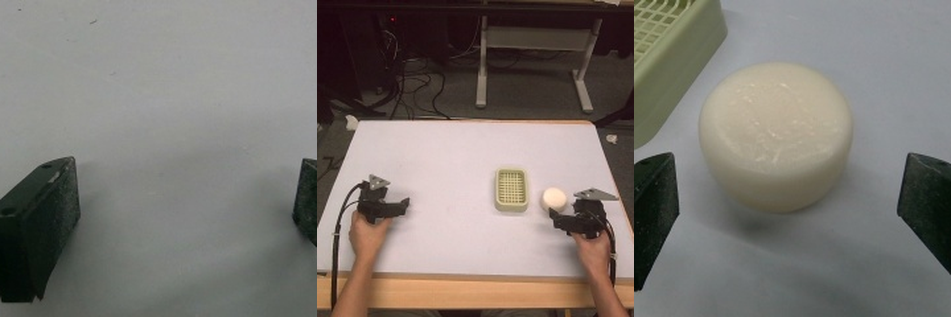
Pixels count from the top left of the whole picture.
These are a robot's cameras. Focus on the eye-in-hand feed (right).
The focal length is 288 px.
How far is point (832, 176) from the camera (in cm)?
11.2
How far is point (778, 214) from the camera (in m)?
0.132
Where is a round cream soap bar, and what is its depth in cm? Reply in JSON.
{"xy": [777, 134], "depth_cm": 11.0}
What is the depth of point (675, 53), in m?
0.154
